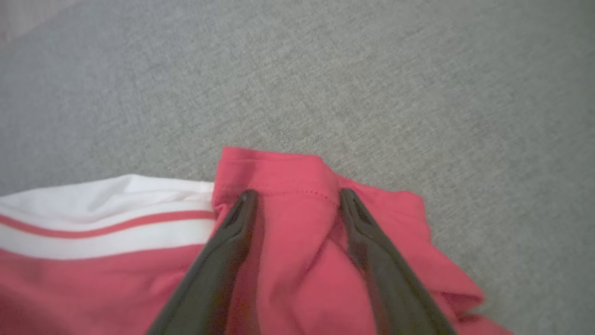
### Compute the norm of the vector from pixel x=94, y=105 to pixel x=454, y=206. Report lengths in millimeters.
It's about 205 mm.

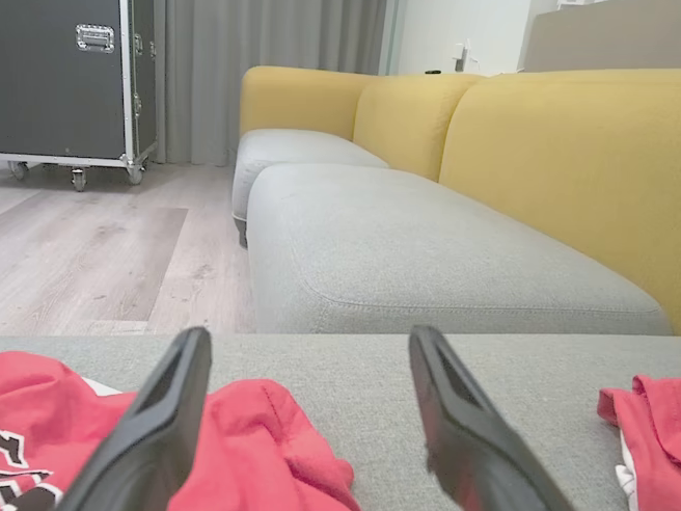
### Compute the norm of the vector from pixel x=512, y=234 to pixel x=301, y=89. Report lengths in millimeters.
It's about 2033 mm.

